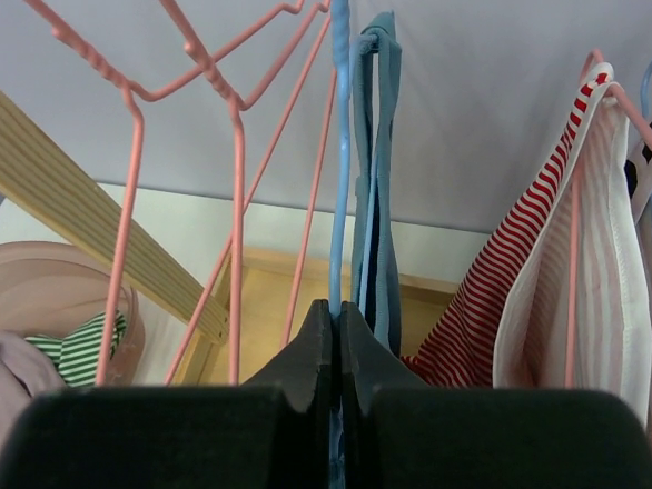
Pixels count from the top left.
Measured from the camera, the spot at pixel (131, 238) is 0.40 metres away.
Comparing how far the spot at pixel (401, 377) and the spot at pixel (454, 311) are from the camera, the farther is the spot at pixel (454, 311).
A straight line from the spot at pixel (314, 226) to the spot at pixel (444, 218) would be 0.21 metres long.
